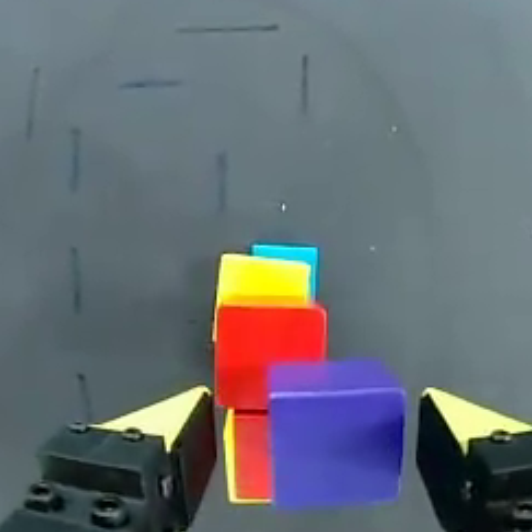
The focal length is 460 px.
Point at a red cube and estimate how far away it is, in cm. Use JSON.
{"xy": [257, 338], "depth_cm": 12.5}
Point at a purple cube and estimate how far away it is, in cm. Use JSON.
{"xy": [333, 410], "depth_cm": 9.5}
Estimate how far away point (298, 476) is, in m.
0.09
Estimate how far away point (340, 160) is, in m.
0.25
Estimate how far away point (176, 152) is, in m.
0.24
